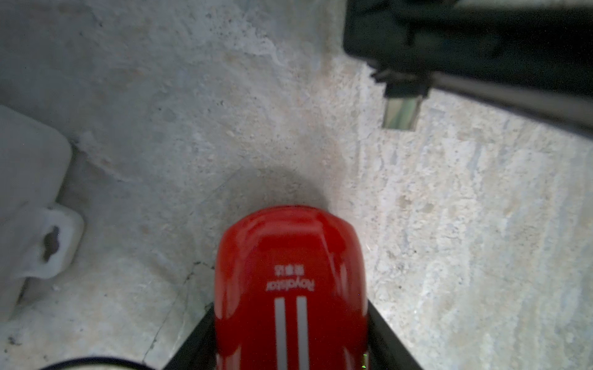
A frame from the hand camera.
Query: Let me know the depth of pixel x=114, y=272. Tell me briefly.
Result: The z-distance from the camera to pixel x=114, y=272 is 0.092 metres.
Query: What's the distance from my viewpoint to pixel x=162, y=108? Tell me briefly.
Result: The z-distance from the camera to pixel x=162, y=108 is 0.088 metres.
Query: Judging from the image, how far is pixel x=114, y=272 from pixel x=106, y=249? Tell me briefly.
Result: Pixel x=106, y=249 lies at a distance from pixel x=114, y=272 of about 0.010 metres.
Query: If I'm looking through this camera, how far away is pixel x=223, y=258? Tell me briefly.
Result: In this image, the depth of pixel x=223, y=258 is roughly 0.069 metres.
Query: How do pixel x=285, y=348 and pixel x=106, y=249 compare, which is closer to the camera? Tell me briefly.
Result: Comparing pixel x=285, y=348 with pixel x=106, y=249, the nearer to the camera is pixel x=285, y=348.
